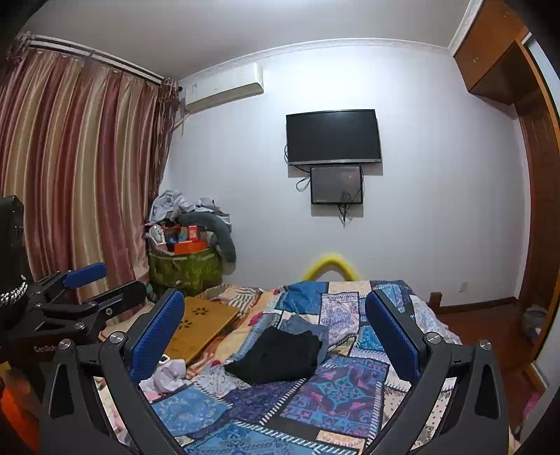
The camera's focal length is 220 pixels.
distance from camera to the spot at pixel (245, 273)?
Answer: approximately 197 centimeters
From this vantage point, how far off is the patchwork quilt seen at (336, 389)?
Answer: approximately 39 centimeters
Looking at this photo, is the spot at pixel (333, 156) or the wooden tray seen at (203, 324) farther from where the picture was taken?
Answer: the spot at pixel (333, 156)
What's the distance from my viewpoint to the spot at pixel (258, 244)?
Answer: approximately 189 centimeters
